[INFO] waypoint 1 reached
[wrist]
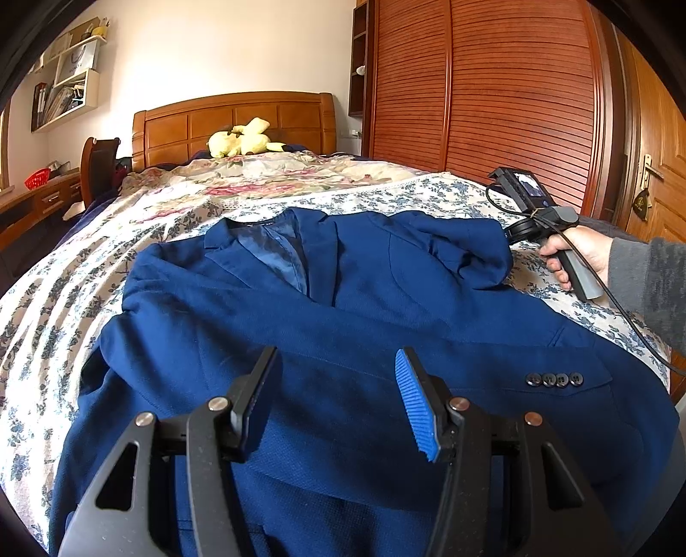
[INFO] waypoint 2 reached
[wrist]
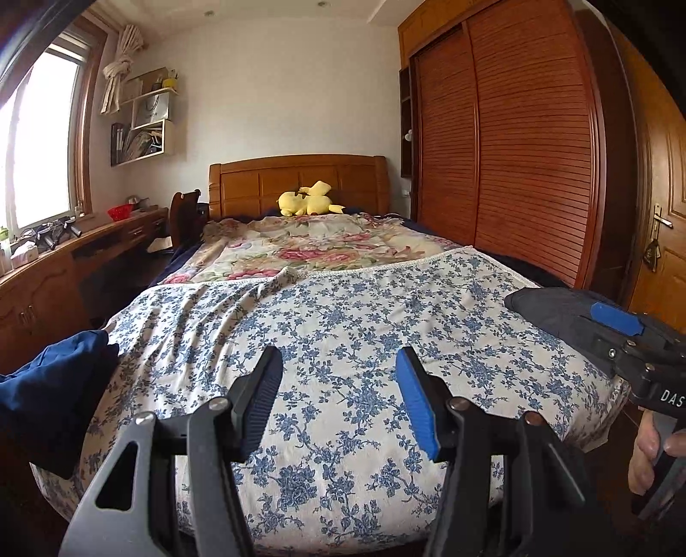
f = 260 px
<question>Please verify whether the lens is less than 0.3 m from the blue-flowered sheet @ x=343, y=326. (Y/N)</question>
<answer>N.</answer>
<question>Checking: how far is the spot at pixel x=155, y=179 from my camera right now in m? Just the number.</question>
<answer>1.708</answer>
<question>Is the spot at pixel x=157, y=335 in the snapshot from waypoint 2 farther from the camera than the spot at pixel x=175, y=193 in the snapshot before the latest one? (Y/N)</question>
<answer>N.</answer>
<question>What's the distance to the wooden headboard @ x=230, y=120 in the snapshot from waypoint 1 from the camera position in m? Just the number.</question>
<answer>1.380</answer>
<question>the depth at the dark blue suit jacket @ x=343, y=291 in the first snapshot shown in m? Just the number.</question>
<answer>0.283</answer>
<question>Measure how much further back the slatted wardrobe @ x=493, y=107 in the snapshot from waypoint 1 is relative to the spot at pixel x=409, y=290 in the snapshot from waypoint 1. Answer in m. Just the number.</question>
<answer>0.411</answer>
